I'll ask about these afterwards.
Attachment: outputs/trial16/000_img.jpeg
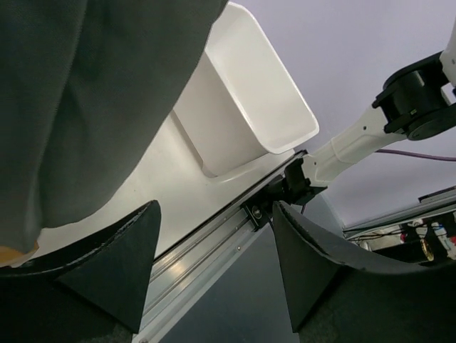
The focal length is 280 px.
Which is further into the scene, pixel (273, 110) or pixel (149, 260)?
pixel (273, 110)

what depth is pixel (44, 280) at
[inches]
~2 inches

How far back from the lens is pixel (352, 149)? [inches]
~19 inches

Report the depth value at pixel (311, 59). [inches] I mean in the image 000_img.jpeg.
~33 inches

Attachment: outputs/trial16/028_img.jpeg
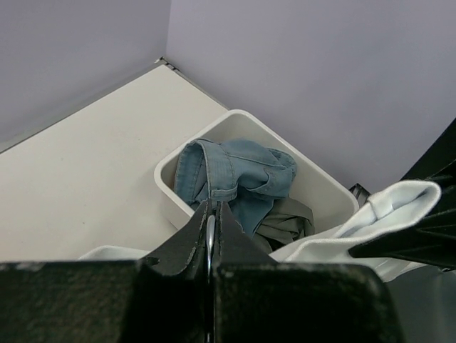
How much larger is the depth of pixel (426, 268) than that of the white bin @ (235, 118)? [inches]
~5 inches

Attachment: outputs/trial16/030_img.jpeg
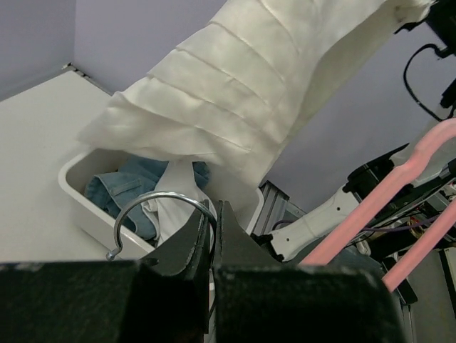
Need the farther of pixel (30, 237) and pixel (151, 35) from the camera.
pixel (151, 35)

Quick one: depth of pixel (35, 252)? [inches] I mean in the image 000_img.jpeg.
~13 inches

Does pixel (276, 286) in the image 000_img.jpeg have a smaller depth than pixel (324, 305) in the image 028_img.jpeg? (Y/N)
N

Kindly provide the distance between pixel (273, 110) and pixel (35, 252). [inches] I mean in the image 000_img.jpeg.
~22 inches

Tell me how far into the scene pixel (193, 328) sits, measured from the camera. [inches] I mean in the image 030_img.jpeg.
~3 inches

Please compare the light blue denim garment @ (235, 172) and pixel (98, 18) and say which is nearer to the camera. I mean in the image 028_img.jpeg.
the light blue denim garment @ (235, 172)

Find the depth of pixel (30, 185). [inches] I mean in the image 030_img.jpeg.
~24 inches

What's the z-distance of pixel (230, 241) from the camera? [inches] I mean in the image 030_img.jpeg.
~4 inches

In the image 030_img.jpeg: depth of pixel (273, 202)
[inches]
~36 inches

